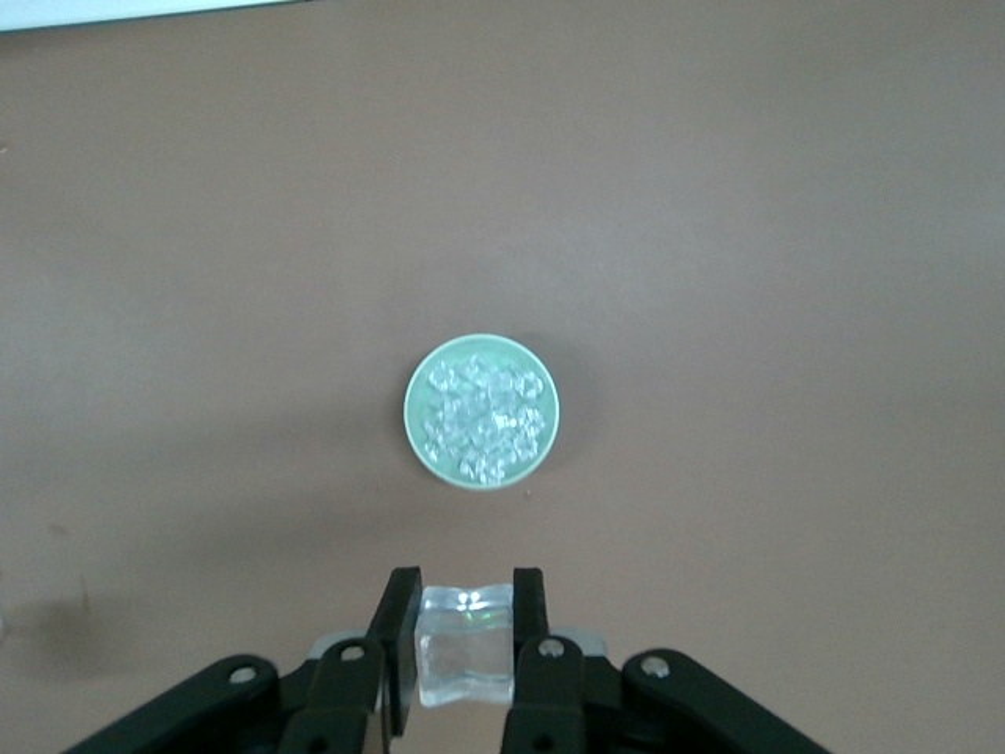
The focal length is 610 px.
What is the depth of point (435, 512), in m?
0.585
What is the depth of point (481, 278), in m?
0.570
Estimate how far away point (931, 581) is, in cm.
60.4
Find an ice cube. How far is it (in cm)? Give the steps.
Location: (465, 644)
Endpoints: (464, 588), (464, 699)
Size in the image = 699 - 588 = 111 px
Actual size ~ 3.0 cm
Depth = focal length * actual size / size in the image = 610 * 3.0 / 111 = 16.5 cm
